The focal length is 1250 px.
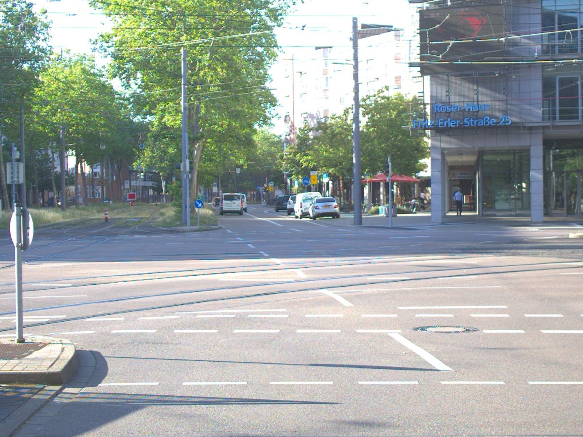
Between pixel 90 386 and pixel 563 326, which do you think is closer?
pixel 90 386

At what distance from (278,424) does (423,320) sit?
7.31 metres

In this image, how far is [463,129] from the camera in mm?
64225

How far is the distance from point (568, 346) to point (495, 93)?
5176 cm

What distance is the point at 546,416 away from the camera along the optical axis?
8.78 meters

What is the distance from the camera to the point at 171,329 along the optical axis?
47.2ft

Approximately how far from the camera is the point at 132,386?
33.7ft

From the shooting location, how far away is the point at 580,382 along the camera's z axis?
10.5m

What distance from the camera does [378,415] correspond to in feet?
28.6

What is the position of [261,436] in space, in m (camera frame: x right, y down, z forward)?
(-0.19, 1.40, 8.10)

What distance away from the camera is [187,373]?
10912 mm

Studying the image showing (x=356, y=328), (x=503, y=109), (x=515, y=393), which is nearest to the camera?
(x=515, y=393)

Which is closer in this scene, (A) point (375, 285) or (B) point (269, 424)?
(B) point (269, 424)

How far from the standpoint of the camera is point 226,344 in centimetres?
1312

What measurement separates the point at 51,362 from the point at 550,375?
14.2 feet

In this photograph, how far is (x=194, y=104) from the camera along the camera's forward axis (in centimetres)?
7973

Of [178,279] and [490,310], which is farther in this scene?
[178,279]

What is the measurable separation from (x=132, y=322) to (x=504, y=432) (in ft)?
27.3

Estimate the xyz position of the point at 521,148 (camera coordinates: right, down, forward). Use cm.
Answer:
(1254, -378, 6810)

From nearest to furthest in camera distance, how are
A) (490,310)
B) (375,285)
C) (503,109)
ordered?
(490,310), (375,285), (503,109)

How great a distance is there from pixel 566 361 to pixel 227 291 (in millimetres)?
9665

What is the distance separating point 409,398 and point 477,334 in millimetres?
4823

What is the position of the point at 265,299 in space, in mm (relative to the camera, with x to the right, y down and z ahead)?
(-392, 1224, 19017)
